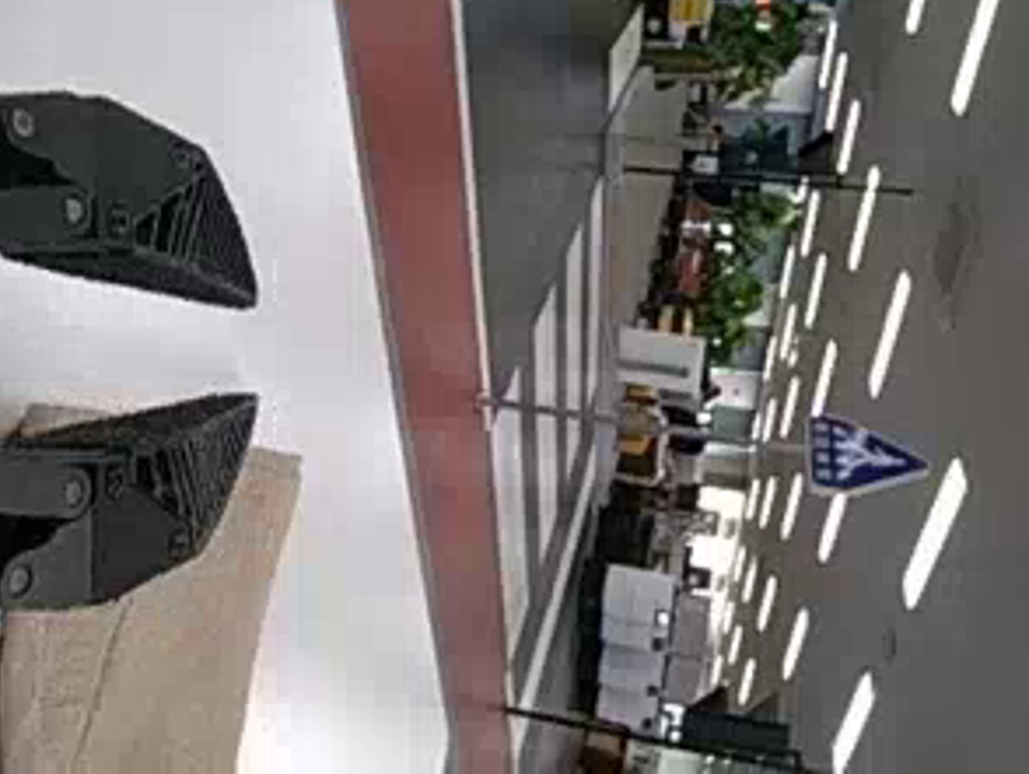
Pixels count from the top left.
The blue triangle sign appears at a camera distance of 3.20 m.
End to end, the blue triangle sign spans about 0.41 m.
